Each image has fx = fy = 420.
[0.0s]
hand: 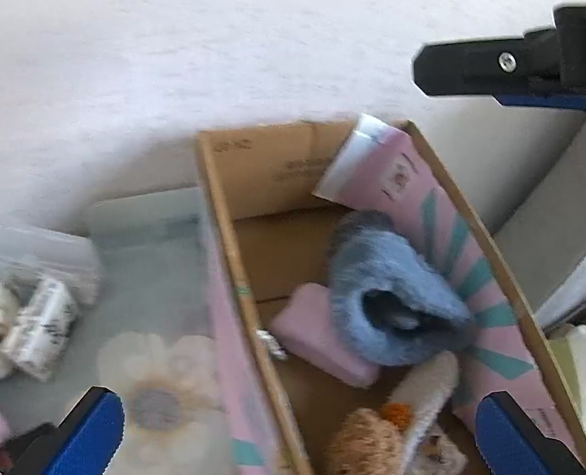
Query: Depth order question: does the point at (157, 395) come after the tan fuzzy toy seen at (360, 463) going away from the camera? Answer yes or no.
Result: Yes.
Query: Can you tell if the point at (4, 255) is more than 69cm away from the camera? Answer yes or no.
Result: No.
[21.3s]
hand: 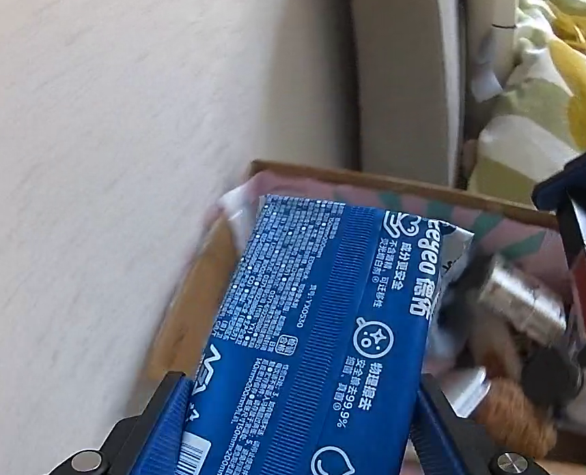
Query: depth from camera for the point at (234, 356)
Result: 11.2cm.
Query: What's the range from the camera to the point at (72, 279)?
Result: 18.8cm.
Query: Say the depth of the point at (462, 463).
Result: 7.0cm.
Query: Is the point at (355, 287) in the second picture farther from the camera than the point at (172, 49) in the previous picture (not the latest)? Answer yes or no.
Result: No.
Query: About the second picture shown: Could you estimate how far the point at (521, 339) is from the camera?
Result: 25.0cm.
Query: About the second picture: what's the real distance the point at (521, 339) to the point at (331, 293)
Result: 20.3cm.
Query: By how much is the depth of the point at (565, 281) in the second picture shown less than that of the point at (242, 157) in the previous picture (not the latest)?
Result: 9.7cm.
